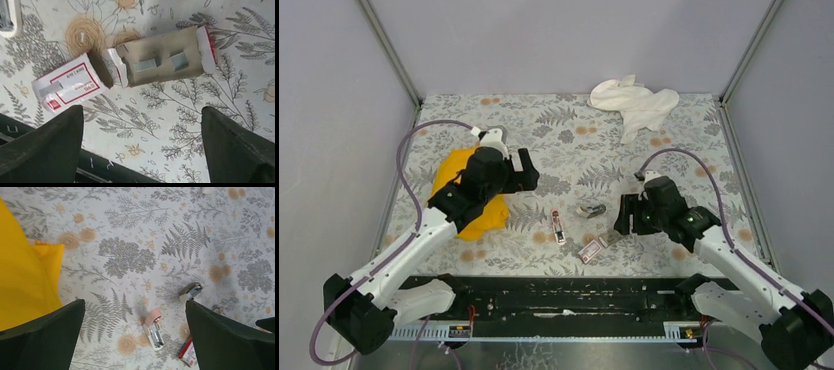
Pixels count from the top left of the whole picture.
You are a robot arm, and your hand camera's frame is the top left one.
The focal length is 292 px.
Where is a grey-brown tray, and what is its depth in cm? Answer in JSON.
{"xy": [163, 59], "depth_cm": 23.9}
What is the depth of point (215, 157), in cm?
11.8
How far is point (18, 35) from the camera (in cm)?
28.2
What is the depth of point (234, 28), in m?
0.215
